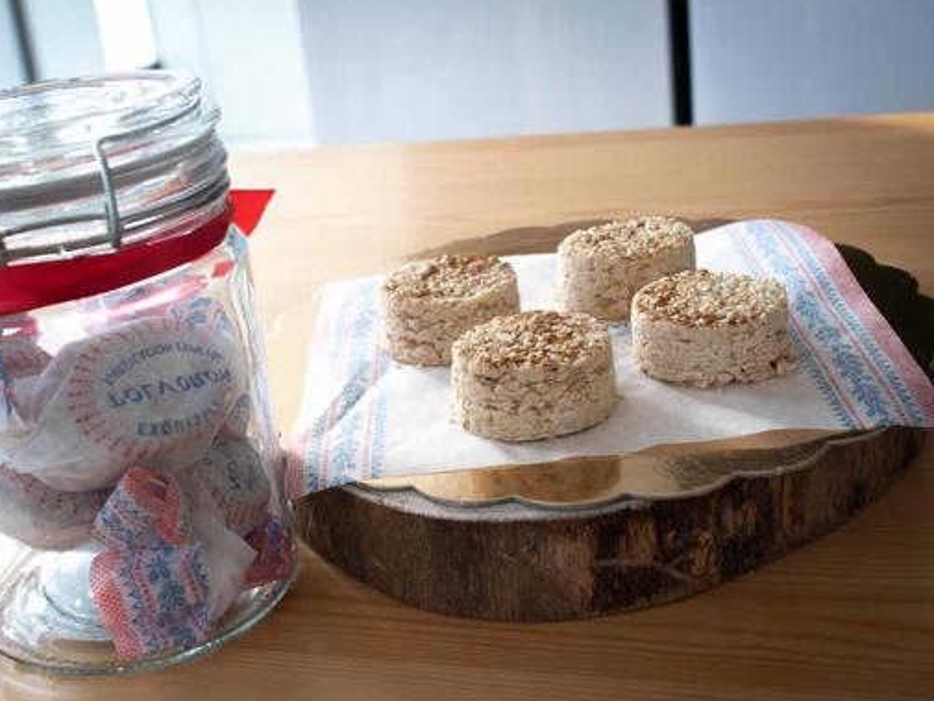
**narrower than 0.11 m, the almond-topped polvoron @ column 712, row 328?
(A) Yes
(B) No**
A

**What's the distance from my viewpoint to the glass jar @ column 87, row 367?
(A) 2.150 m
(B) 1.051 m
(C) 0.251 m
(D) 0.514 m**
D

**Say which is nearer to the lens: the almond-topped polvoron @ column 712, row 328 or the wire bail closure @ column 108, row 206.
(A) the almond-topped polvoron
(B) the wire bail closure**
B

